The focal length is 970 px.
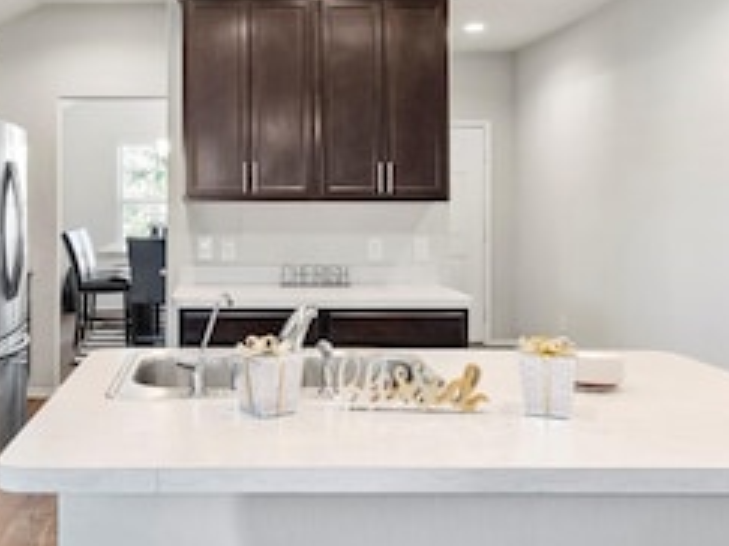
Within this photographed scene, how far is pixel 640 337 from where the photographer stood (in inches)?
250

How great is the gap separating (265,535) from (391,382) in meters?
0.58

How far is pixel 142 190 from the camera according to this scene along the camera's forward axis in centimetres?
1079

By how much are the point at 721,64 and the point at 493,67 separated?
11.4 feet

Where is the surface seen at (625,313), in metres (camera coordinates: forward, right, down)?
(6.54, 1.61, 0.23)

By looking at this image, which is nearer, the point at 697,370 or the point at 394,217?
the point at 697,370

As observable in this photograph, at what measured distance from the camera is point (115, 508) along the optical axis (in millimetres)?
1838

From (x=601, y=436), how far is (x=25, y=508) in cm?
304

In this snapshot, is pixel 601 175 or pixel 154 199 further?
pixel 154 199

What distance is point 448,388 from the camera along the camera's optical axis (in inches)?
87.7

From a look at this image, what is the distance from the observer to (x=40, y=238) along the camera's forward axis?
6131 mm

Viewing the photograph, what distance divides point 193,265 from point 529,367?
315 centimetres

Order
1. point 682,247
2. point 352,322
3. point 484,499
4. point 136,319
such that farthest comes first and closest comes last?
point 136,319, point 682,247, point 352,322, point 484,499

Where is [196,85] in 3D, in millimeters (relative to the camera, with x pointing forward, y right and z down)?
(4727, -840, -935)

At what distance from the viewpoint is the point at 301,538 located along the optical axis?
6.26ft

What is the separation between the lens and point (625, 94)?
6.41 meters

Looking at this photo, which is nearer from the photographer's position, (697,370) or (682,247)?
(697,370)

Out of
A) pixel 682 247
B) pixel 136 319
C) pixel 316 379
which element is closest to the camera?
pixel 316 379

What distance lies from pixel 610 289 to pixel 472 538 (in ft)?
16.4

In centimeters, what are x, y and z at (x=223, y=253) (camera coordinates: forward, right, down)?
(507, -75, -11)

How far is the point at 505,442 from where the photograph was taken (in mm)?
1883

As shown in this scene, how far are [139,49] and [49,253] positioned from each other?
4.82 feet

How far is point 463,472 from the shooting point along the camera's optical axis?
1.71 metres
